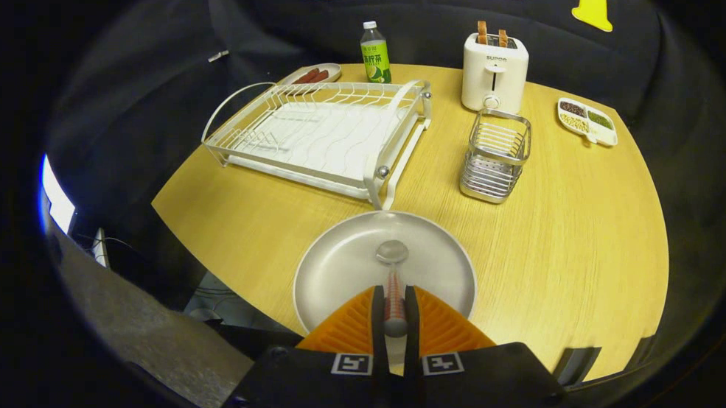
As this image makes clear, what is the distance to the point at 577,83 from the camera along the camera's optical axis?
0.43m

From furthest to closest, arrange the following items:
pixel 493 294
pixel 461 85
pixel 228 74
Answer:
pixel 228 74
pixel 461 85
pixel 493 294

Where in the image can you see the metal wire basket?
(496,156)

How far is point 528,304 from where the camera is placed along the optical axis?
0.18 metres

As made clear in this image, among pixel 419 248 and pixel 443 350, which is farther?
pixel 419 248

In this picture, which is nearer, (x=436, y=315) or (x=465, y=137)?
(x=436, y=315)

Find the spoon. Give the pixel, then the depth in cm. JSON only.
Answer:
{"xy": [392, 254], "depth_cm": 24.4}

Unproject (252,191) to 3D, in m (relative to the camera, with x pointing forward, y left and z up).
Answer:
(0.385, 0.191, 0.023)

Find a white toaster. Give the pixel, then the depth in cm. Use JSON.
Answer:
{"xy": [494, 72], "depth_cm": 29.9}

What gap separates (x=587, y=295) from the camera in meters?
0.16

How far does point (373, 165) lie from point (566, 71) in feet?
2.46

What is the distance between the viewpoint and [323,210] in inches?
12.86

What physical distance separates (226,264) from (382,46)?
55.4 cm

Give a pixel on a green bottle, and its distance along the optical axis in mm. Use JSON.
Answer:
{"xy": [375, 54], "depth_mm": 427}

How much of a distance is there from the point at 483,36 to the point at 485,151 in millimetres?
314

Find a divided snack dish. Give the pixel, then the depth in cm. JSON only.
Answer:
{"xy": [587, 121], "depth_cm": 30.4}

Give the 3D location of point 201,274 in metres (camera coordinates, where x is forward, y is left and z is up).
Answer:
(1.155, 0.988, -0.483)

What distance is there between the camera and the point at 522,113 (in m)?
0.38

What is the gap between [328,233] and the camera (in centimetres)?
25.6

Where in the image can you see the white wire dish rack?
(321, 131)

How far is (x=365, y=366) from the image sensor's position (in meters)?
0.06

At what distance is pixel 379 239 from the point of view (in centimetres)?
26.3

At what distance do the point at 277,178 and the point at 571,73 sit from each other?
87.0cm
